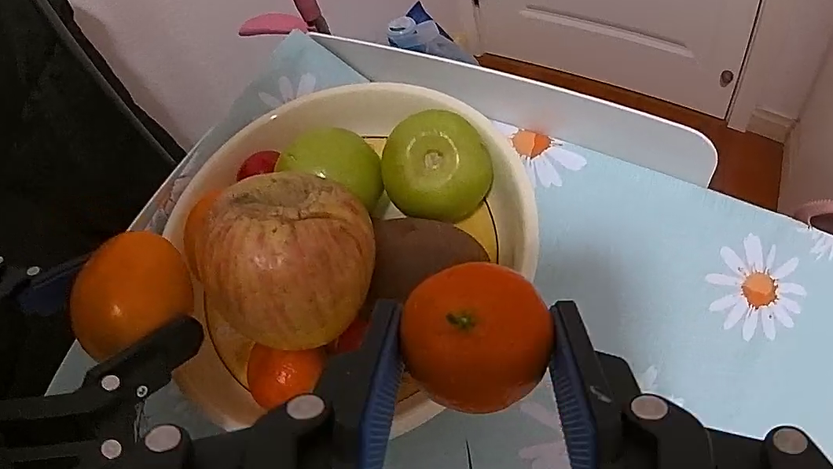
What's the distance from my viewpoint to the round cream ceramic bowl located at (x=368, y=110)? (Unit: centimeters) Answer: I'd estimate 27.3 centimeters.
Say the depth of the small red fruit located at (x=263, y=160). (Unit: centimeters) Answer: 24.8 centimeters or so.
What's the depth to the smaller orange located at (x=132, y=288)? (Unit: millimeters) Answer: Roughly 144 millimeters.
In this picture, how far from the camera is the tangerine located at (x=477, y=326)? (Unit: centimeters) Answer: 9.9 centimeters or so.
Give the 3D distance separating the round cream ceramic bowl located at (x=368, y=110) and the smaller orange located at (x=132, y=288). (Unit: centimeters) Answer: About 16.7 centimeters, straight-line.
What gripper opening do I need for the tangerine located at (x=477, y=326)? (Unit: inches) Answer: 1.3 inches
